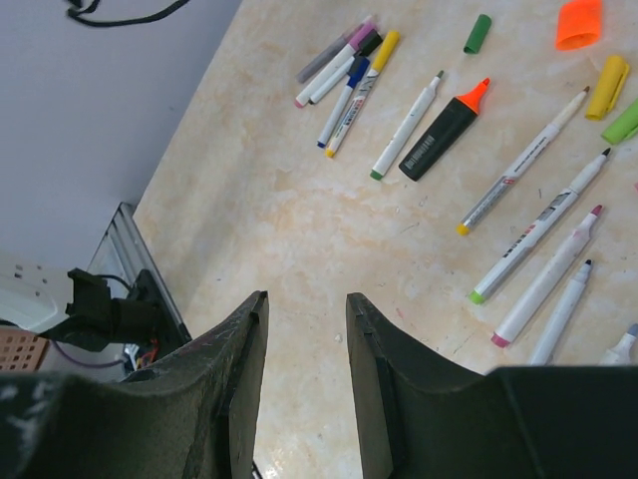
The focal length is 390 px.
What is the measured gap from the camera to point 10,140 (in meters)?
0.620

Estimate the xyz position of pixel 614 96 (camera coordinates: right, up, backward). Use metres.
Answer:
(0.197, 0.097, -0.257)

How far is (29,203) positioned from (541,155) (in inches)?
30.93

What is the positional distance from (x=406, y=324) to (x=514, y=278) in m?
0.093

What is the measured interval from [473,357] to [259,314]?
0.727 ft

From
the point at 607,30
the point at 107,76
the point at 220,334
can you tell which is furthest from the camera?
the point at 107,76

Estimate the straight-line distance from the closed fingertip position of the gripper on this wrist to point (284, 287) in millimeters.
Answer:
281

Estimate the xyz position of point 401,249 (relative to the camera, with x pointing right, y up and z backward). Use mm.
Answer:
(72, -6, -343)

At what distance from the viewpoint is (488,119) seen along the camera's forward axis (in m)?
0.316

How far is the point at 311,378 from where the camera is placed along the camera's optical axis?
0.375 meters

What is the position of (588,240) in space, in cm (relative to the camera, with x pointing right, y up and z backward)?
(17.6, 0.1, -25.2)

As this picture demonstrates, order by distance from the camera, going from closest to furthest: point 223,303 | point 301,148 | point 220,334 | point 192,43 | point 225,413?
point 225,413, point 220,334, point 301,148, point 223,303, point 192,43

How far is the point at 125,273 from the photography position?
68.2 centimetres

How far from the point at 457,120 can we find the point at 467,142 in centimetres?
2.0

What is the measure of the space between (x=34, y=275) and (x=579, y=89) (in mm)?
544

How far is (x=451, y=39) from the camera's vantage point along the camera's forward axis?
0.357 meters

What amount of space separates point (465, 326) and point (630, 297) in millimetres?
103

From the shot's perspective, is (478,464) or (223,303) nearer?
(478,464)

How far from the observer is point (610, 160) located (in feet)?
0.835

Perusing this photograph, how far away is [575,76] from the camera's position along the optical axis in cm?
28.0

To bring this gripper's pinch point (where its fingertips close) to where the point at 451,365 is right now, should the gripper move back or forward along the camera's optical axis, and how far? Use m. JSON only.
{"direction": "back", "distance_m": 0.071}

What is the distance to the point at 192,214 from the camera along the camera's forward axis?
0.587 meters

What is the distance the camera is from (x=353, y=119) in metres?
0.411

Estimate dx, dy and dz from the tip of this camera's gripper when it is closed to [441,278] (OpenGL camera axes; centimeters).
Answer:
(10.2, -0.9, -16.4)

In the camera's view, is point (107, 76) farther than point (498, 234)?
Yes

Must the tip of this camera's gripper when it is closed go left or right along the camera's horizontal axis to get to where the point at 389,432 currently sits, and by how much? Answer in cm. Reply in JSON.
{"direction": "right", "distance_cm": 1.6}

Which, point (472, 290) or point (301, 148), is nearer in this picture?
point (472, 290)
